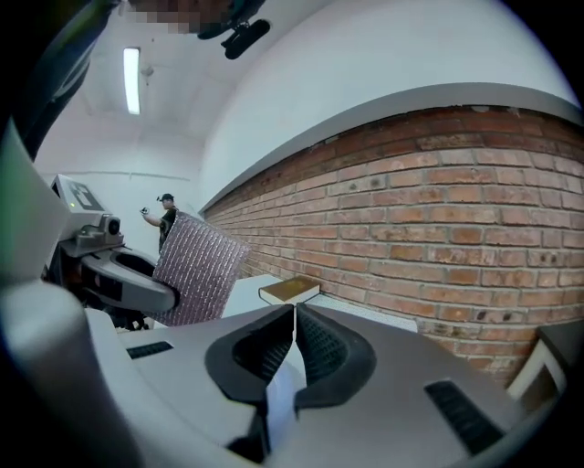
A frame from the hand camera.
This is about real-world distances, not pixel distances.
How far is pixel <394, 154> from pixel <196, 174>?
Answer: 359 centimetres
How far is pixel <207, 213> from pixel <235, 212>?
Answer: 150 centimetres
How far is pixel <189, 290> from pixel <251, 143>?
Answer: 100 centimetres
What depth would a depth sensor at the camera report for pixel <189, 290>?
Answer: 12 centimetres
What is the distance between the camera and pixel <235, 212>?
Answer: 131 centimetres
